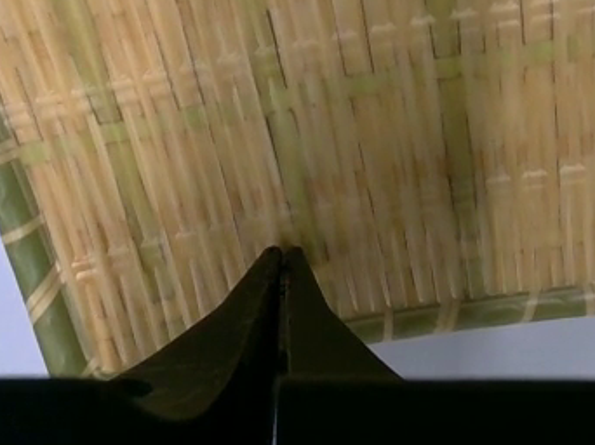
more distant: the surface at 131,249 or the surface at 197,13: surface at 131,249
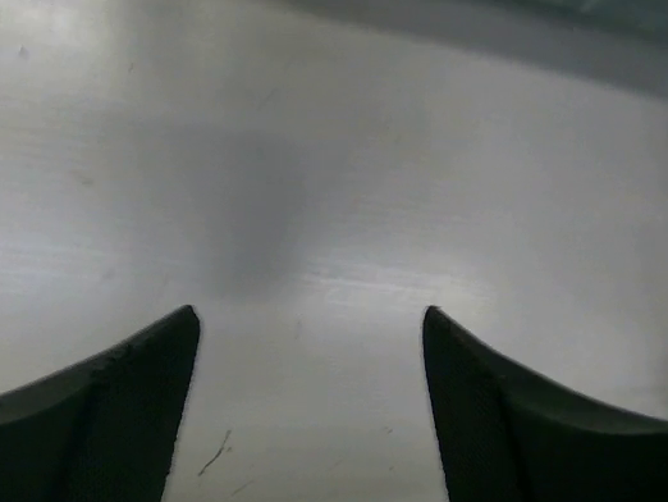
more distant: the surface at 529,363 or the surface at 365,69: surface at 529,363
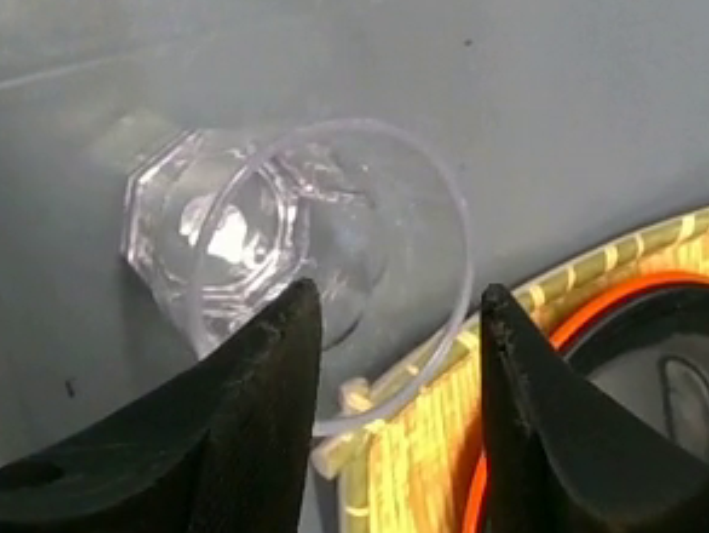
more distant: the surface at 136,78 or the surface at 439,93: surface at 439,93
